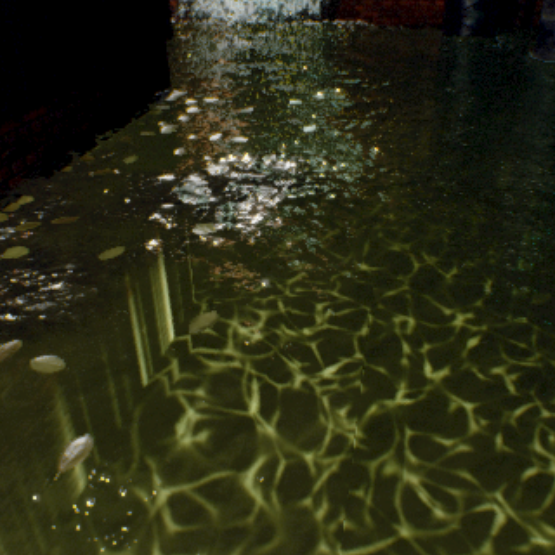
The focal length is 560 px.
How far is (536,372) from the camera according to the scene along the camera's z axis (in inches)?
321

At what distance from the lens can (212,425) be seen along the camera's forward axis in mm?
6656

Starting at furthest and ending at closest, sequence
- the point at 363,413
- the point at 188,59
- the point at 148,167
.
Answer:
the point at 188,59, the point at 363,413, the point at 148,167

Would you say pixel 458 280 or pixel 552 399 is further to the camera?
pixel 458 280

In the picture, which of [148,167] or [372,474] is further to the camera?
[372,474]

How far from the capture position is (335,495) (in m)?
6.27

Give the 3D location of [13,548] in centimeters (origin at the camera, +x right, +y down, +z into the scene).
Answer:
(-202, 205, 449)

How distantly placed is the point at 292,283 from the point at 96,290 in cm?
486

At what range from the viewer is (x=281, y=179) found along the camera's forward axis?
38.0 feet

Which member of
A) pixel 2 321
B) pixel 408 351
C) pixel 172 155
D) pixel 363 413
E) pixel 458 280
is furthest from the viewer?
pixel 458 280

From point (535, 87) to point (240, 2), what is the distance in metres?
5.83

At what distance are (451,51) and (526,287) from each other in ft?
13.1

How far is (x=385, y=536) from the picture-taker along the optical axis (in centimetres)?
598

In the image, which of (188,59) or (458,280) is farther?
(188,59)

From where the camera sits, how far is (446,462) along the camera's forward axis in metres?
6.90

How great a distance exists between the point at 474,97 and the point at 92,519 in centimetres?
832

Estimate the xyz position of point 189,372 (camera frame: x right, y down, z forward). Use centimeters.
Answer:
(-109, 114, 707)

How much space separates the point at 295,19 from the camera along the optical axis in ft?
33.2

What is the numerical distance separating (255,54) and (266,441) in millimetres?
7454

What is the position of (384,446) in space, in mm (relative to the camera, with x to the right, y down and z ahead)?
(1292, 2003, 6924)

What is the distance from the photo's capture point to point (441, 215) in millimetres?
10804

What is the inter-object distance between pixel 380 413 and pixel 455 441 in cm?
96

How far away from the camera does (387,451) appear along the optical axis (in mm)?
6857
